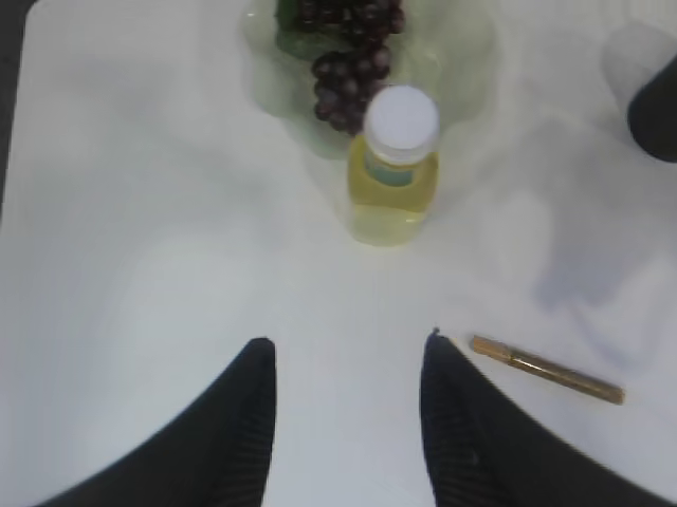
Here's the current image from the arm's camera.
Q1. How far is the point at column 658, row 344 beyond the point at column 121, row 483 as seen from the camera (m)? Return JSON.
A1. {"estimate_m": 0.381}

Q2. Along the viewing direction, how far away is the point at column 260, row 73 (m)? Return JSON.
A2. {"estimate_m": 0.464}

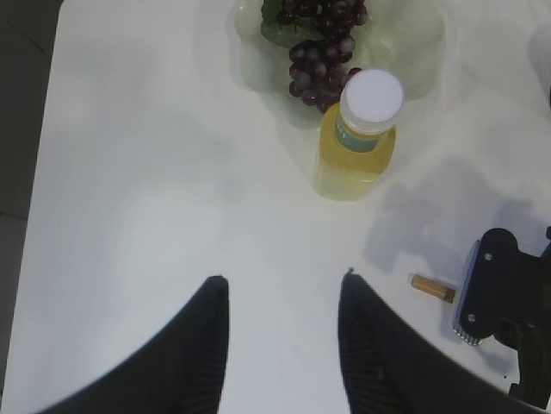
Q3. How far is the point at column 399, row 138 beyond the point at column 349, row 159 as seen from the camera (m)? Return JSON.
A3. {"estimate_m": 0.142}

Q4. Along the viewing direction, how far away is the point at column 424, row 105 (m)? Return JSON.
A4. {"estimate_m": 0.487}

